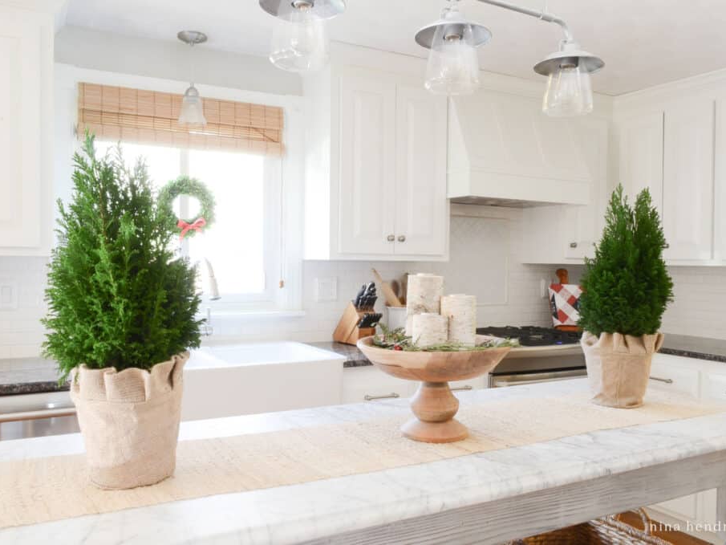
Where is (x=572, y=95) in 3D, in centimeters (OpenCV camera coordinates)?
(56, -47, 161)

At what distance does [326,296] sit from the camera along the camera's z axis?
11.2 ft

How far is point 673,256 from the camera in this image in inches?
139

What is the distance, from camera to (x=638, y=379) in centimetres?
152

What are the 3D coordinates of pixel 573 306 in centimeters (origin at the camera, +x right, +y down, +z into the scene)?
(134, 21, 384)

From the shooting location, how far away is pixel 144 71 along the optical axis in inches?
116

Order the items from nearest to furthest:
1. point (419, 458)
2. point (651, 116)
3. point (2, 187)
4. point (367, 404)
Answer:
point (419, 458) < point (367, 404) < point (2, 187) < point (651, 116)

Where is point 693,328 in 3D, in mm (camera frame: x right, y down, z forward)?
(2073, 352, 3797)

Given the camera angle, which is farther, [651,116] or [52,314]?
[651,116]

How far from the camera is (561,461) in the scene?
111cm

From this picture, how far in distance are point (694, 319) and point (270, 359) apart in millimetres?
2648

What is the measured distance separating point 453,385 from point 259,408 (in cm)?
100

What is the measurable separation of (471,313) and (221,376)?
1458 mm

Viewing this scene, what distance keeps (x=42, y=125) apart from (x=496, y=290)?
2778 millimetres

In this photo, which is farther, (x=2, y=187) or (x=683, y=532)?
(x=683, y=532)

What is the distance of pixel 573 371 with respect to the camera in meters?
3.33

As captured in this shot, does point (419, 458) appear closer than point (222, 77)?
Yes

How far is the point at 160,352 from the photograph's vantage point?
0.93 meters

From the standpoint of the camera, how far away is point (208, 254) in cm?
314

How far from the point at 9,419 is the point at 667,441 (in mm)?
2020

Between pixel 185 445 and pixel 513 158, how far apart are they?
2741mm

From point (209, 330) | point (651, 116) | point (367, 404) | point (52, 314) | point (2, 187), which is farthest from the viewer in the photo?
point (651, 116)

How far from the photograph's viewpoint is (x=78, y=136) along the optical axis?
2733mm
